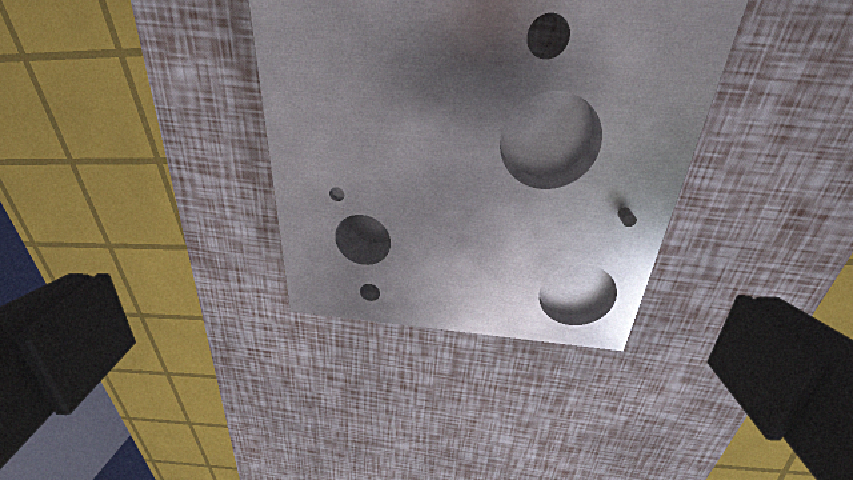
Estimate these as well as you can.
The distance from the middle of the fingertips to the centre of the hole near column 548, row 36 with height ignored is 5.3 centimetres.
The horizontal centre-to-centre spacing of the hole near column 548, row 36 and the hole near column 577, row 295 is 12.7 centimetres.
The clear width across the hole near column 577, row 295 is 4.0 centimetres.
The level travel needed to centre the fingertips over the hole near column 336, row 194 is 6.8 centimetres.
